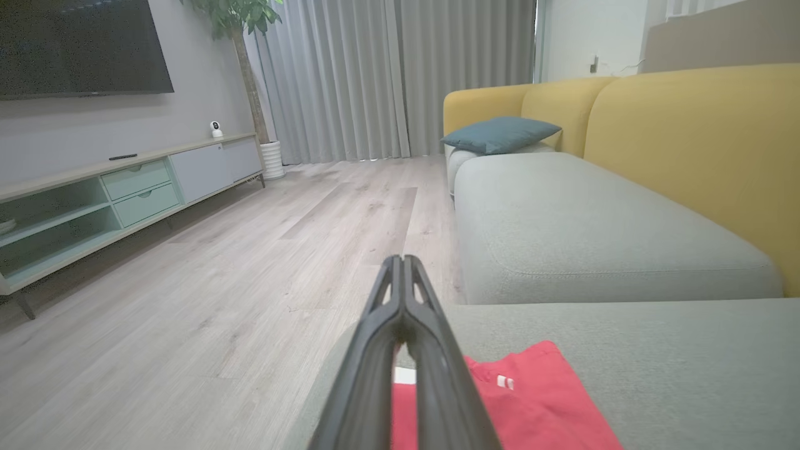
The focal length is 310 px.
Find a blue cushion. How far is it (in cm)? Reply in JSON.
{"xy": [495, 136], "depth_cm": 156.9}
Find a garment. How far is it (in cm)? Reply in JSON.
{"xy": [545, 416], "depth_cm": 26.7}
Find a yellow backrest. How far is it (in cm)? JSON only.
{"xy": [692, 132], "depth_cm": 78.9}
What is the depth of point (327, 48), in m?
3.313
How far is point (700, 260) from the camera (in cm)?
54.2
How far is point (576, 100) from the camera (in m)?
1.495
